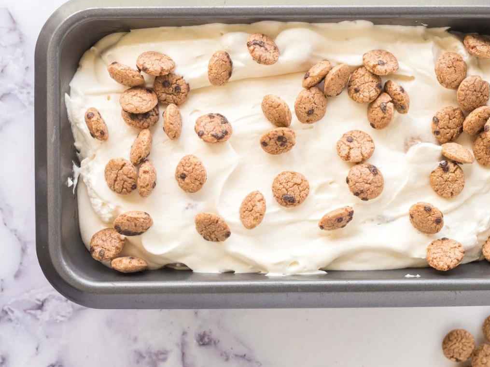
<question>What is the maximum extent of the mini cookie at (133, 223)? In centimeters, please. Tell me briefly.</question>
<answer>Roughly 1.9cm.</answer>
<question>Compute the depth of the loaf pan at (333, 283) in camera coordinates. In centimeters, please. Answer in a sentence.</question>
<answer>It's roughly 38.7cm from the lens.</answer>
